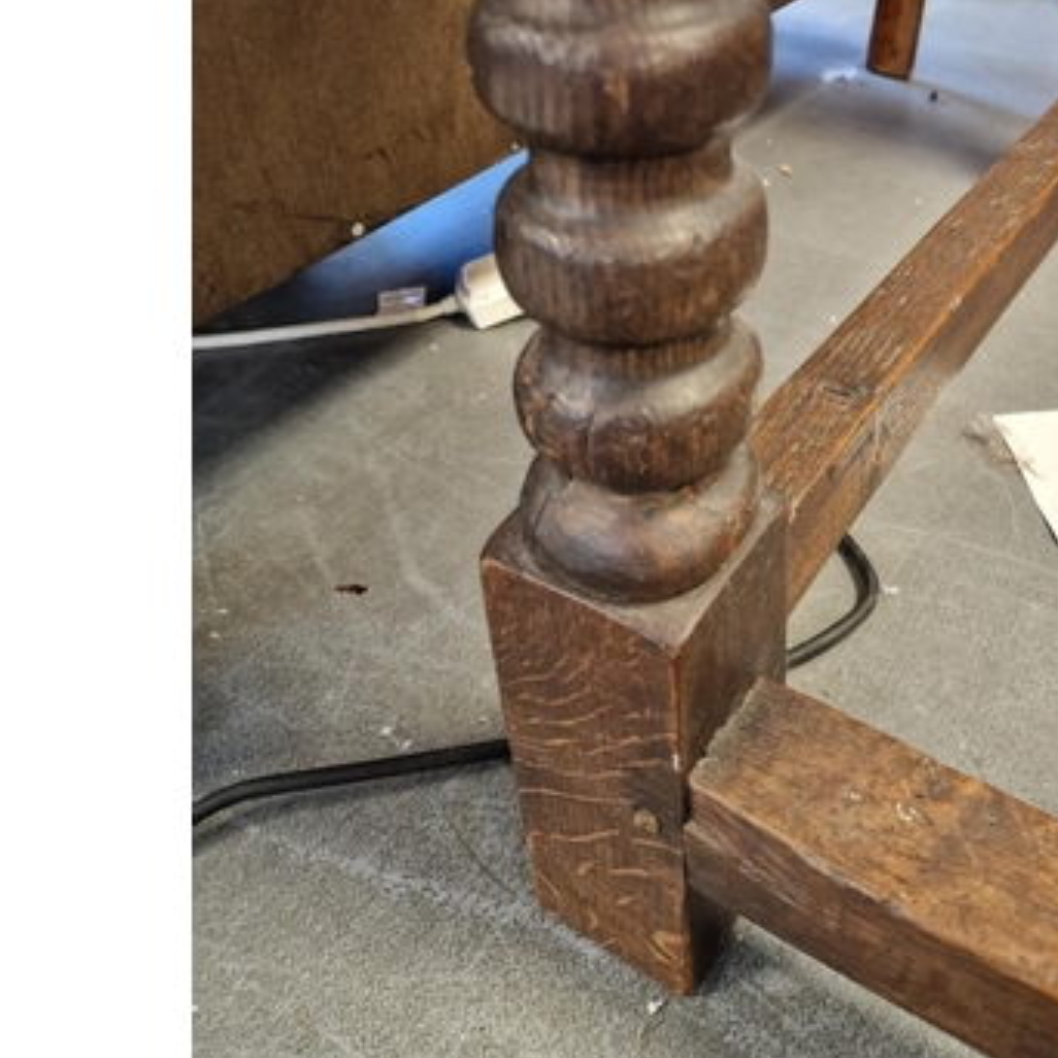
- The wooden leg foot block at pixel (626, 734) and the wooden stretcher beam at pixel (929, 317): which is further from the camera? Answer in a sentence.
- Seen from the camera, of the wooden leg foot block at pixel (626, 734) and the wooden stretcher beam at pixel (929, 317) the further one is the wooden stretcher beam.
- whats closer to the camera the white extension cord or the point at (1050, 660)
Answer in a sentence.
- Of the two, the white extension cord and the point at (1050, 660), the one nearest the camera is the point at (1050, 660).
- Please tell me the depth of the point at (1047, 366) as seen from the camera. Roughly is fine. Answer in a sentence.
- The distance from the camera to the point at (1047, 366) is 859 millimetres.
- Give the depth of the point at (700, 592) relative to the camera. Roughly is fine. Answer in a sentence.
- Looking through the camera, the point at (700, 592) is about 508 millimetres away.
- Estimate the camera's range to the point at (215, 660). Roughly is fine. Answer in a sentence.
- The point at (215, 660) has a depth from the camera of 668 millimetres.
